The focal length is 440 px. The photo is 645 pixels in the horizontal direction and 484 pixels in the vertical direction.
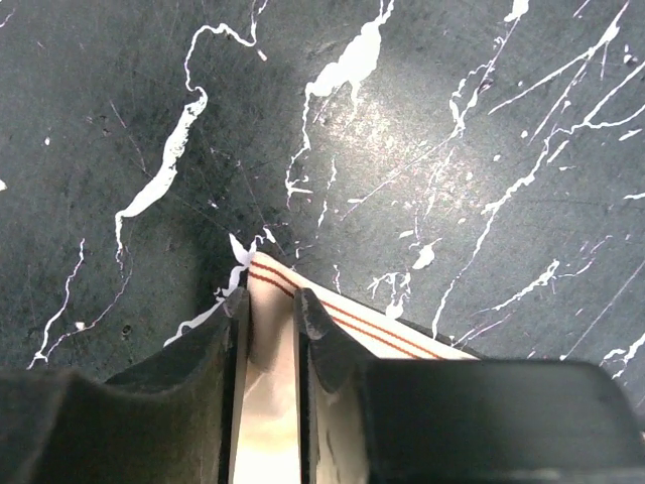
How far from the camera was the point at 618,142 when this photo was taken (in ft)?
0.494

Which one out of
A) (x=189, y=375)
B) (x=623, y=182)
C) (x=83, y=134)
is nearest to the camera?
(x=189, y=375)

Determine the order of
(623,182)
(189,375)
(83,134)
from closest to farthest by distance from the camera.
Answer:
(189,375) < (83,134) < (623,182)

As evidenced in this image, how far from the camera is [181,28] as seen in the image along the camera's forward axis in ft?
0.421

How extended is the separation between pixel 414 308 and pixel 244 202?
0.071m

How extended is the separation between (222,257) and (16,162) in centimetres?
7.2

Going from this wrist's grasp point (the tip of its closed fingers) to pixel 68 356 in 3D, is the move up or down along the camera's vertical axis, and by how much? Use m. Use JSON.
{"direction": "down", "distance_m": 0.022}

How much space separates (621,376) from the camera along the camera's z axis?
0.573 feet

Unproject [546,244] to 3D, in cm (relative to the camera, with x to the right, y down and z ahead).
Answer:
(7.8, 0.1, 15.7)

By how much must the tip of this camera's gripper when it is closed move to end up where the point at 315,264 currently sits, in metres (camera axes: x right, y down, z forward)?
(0.016, -0.011, 0.003)

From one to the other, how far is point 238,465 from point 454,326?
0.097 meters

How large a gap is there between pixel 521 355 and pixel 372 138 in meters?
0.099

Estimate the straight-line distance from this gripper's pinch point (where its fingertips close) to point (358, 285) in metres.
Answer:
0.031

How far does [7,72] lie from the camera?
126 millimetres

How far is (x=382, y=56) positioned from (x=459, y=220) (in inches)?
2.33

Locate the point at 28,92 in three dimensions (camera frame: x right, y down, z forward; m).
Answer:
(-0.091, -0.046, 0.128)

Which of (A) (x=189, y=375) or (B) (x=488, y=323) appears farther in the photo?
(B) (x=488, y=323)

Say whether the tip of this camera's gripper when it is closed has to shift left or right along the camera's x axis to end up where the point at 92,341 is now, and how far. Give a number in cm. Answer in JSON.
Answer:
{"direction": "left", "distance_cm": 6.5}

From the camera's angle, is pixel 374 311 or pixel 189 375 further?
pixel 374 311

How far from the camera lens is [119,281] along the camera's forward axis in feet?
0.479

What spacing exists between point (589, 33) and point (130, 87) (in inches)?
5.62

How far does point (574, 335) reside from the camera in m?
0.168

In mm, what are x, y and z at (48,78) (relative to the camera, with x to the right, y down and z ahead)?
(-84, -50, 128)

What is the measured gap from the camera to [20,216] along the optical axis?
0.450 ft

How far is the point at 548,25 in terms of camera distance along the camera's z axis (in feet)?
0.455

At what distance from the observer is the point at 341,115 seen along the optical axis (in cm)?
13.9
